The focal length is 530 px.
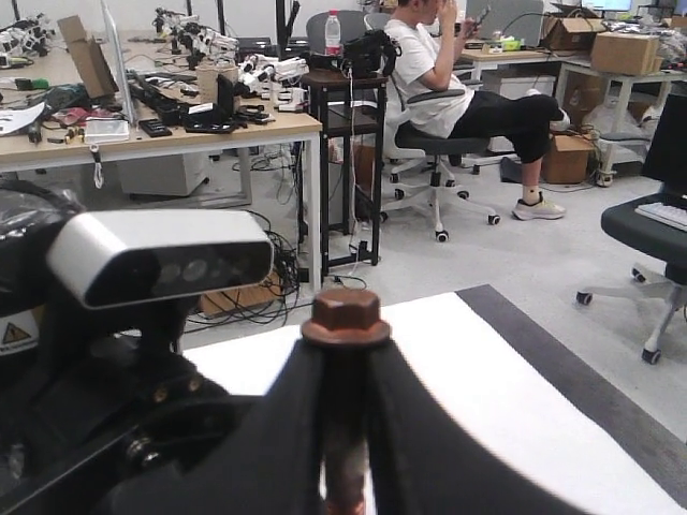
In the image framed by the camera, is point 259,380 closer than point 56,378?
No

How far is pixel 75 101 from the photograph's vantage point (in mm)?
1908

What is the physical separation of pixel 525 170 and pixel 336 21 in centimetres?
130.7

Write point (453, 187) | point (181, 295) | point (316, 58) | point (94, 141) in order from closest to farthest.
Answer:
1. point (181, 295)
2. point (94, 141)
3. point (316, 58)
4. point (453, 187)

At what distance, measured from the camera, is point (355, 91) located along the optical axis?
208.5 cm

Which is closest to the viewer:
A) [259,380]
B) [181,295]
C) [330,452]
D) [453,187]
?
[330,452]

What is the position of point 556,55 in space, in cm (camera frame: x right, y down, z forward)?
(136.1, -114.1, 340.8)

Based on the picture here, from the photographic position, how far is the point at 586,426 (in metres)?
0.61

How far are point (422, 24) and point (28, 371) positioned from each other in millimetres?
2385

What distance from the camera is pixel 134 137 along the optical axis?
5.405 ft

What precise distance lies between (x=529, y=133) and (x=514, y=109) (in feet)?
0.67

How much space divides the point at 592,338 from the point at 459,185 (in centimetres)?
153.9

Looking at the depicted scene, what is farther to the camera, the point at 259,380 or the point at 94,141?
the point at 94,141

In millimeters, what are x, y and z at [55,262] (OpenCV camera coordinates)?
(-95, 10, 174)

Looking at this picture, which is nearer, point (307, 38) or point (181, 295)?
point (181, 295)

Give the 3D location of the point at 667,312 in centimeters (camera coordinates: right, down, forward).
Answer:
(115.0, 28.4, 189.6)

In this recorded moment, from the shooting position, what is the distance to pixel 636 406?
0.65m

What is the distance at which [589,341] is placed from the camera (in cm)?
192.2

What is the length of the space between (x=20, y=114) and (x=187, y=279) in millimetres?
1956

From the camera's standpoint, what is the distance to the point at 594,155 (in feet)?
10.77

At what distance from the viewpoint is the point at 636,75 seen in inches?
116.94

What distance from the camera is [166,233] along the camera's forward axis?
7.00 inches

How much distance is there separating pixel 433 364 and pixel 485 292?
21.3 centimetres
